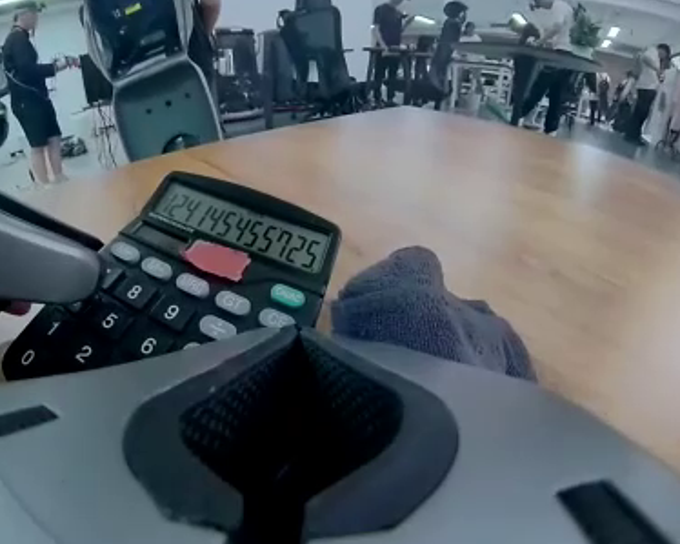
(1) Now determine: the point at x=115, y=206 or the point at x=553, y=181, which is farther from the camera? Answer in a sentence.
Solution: Measured from the camera, the farther of the point at x=115, y=206 and the point at x=553, y=181 is the point at x=553, y=181.
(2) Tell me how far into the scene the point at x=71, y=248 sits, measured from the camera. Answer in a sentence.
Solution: The range from the camera to the point at x=71, y=248 is 79 mm.
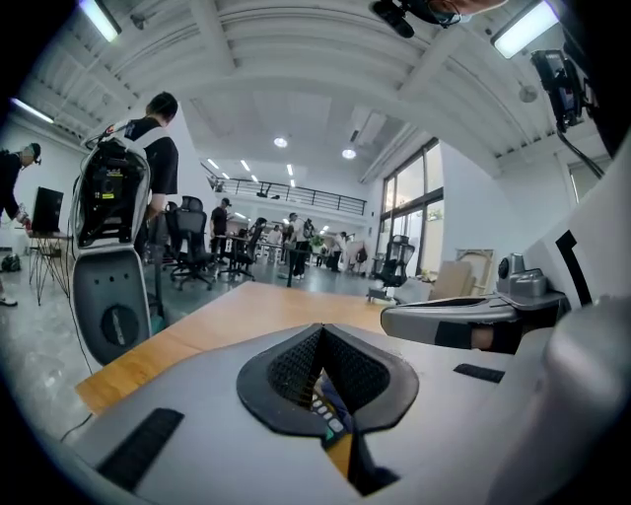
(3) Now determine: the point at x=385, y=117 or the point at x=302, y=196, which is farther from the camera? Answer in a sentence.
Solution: Measured from the camera, the farther of the point at x=385, y=117 and the point at x=302, y=196 is the point at x=302, y=196.
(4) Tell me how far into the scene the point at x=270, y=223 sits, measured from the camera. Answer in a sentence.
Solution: The range from the camera to the point at x=270, y=223 is 6452 mm.
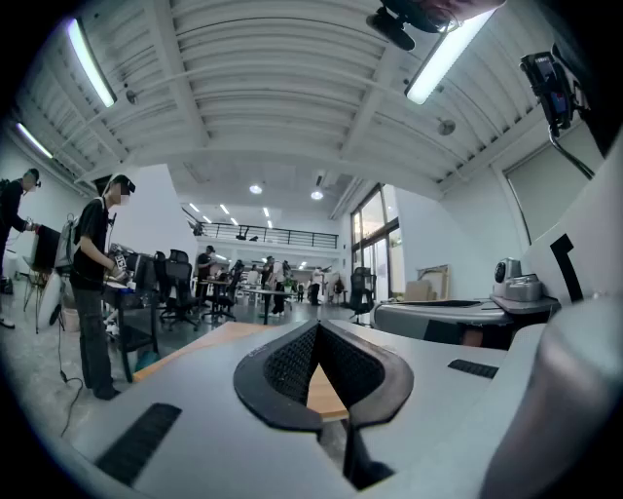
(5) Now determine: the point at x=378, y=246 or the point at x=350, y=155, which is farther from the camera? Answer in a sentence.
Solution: Measured from the camera, the farther of the point at x=378, y=246 and the point at x=350, y=155 is the point at x=378, y=246.
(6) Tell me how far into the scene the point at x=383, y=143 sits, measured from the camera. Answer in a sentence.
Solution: The range from the camera to the point at x=383, y=143 is 1623 mm.
